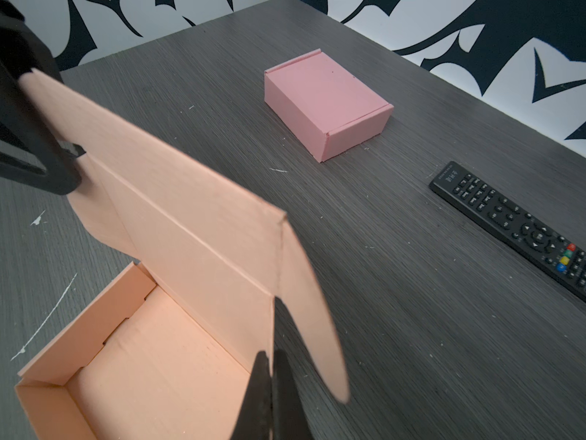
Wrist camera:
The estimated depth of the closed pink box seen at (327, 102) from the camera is 32.4 cm.
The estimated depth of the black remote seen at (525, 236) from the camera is 26.7 cm.
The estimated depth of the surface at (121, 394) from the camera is 18.8 cm.
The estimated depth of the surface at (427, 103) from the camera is 40.0 cm.
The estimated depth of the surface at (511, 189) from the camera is 32.0 cm.
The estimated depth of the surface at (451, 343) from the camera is 22.5 cm.
